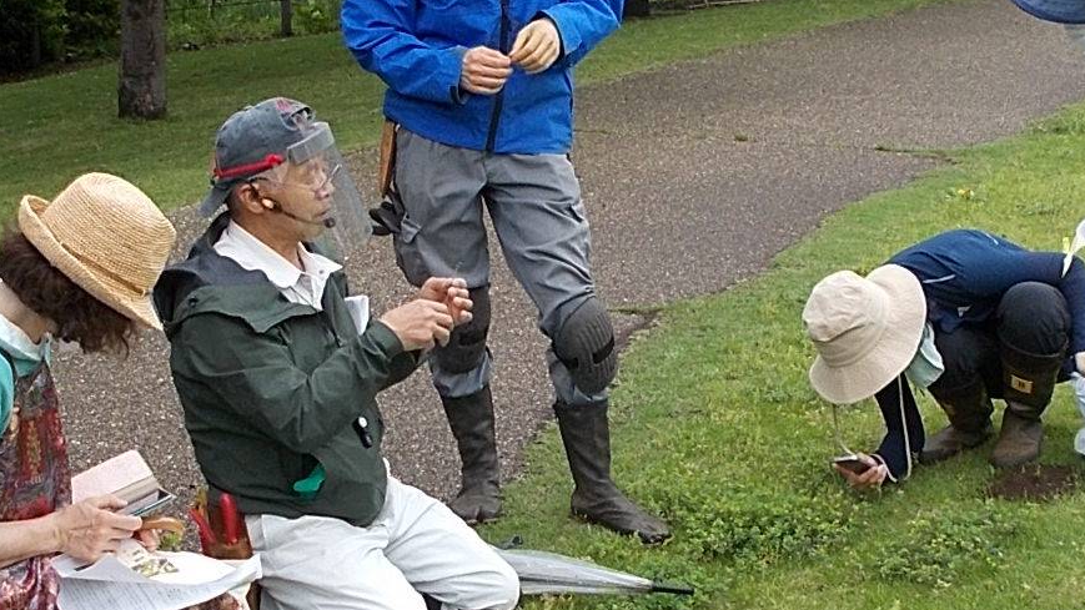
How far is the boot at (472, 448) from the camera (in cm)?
482.0
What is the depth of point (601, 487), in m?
4.67
